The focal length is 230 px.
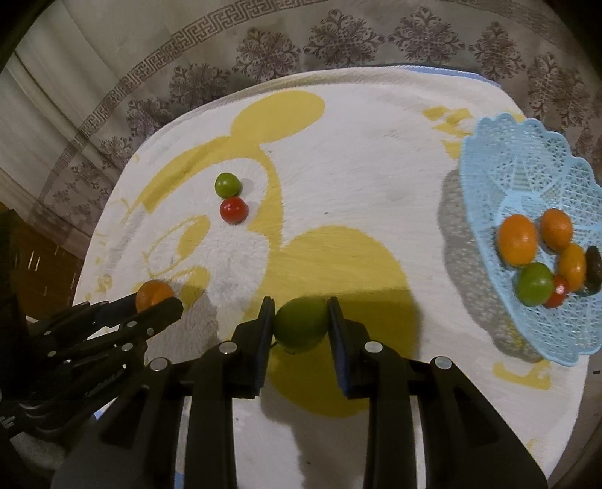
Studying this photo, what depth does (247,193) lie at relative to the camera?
0.826 ft

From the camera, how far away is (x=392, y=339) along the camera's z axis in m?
0.15

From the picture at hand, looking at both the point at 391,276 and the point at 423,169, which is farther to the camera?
the point at 423,169

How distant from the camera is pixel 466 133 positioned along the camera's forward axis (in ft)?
0.58

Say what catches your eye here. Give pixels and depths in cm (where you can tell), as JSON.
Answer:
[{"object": "pale blue openwork plastic basket", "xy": [527, 169]}, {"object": "fuzzy white-and-yellow cloth", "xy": [358, 169], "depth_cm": 21.5}, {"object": "green fruit", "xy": [300, 324], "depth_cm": 10.4}]

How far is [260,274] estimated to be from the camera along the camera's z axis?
0.684 feet

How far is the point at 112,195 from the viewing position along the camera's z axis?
1.290 feet

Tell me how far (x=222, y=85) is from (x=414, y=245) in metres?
0.48

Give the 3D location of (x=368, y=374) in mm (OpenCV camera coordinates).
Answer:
(23, 43, 67)

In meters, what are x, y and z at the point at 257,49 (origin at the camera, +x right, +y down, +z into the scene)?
(-0.077, -0.379, 0.318)

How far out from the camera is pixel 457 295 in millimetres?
142

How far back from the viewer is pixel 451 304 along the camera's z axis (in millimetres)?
141

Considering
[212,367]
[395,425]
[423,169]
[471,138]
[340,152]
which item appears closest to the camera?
[395,425]

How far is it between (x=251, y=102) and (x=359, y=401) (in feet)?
1.43

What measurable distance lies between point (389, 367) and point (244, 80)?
519mm

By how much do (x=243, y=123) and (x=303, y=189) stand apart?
0.18m

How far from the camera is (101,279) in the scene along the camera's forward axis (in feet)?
0.95

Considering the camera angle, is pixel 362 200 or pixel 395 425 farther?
pixel 362 200
